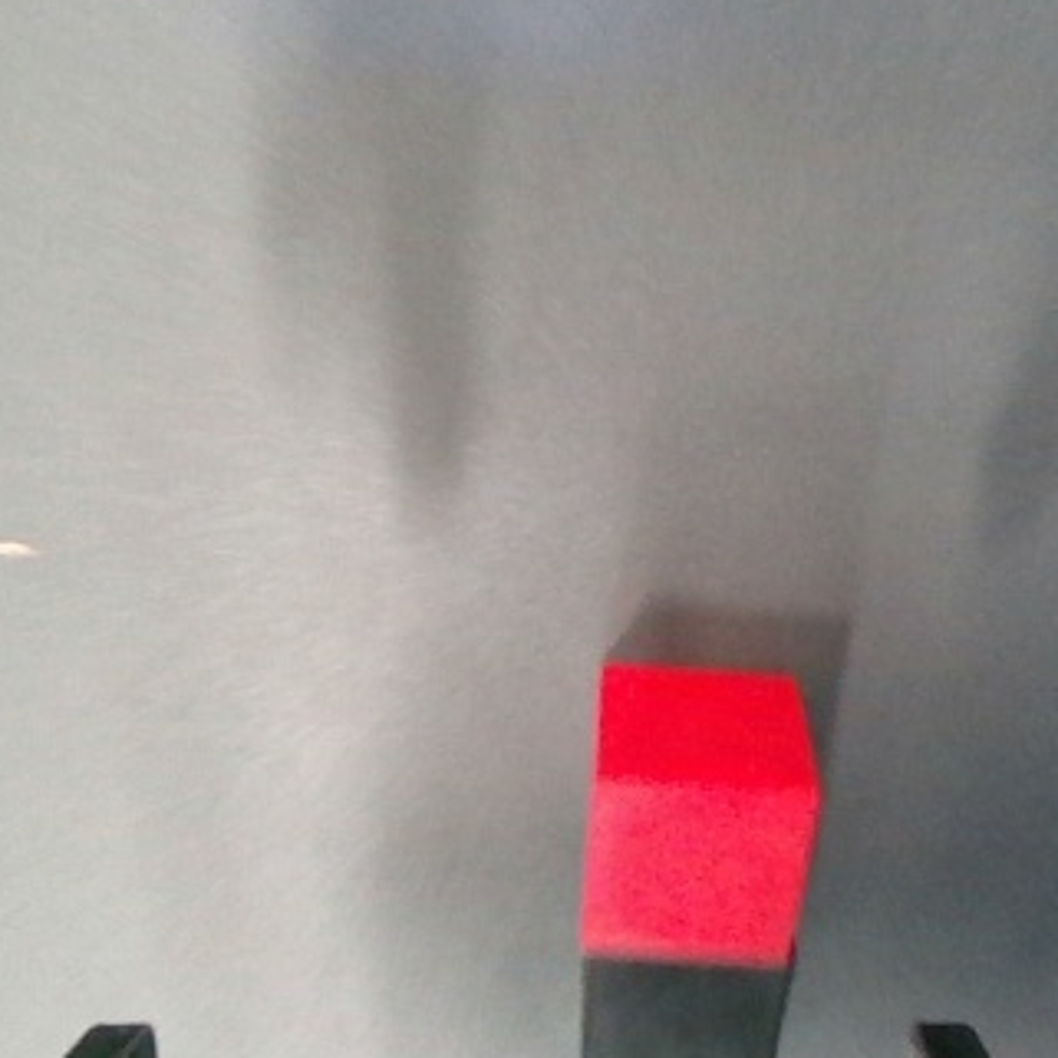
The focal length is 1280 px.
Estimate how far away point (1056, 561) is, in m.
0.215
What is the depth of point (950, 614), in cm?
22.0
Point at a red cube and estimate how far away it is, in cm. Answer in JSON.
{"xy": [703, 789], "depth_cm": 19.4}
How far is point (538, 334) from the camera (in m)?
0.194
